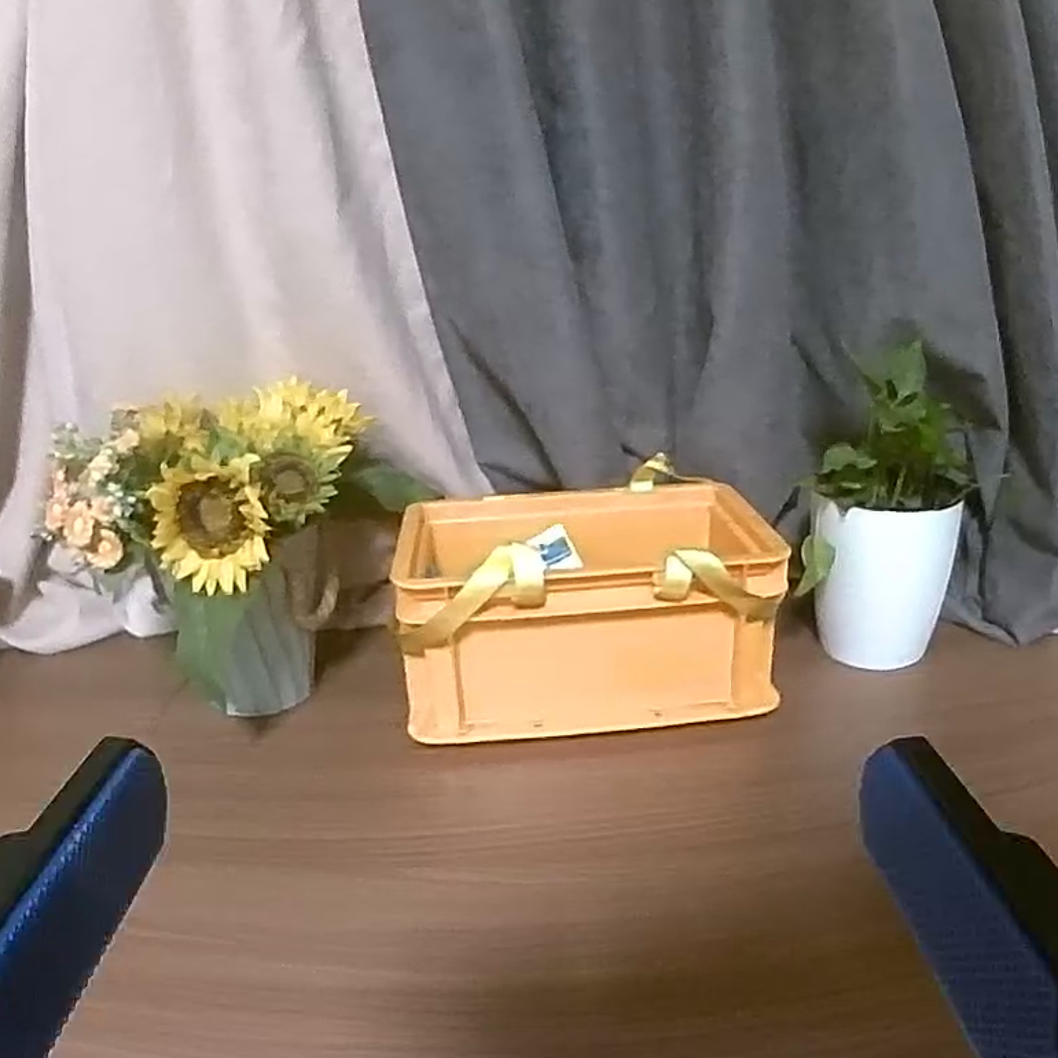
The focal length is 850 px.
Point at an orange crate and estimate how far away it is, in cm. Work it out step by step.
Pixel: (656, 632)
Edges: (399, 625), (782, 597)
Size in the image = sqrt((782 - 399)^2 + (625 - 597)^2) = 384 px
True size ≈ 27.4 cm
Distance from the camera = focal length * true size / size in the image = 850 * 27.4 / 384 = 60.7 cm
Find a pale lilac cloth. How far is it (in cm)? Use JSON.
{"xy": [166, 191], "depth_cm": 66.5}
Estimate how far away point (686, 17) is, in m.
0.643
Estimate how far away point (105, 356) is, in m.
0.694
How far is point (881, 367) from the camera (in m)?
0.717
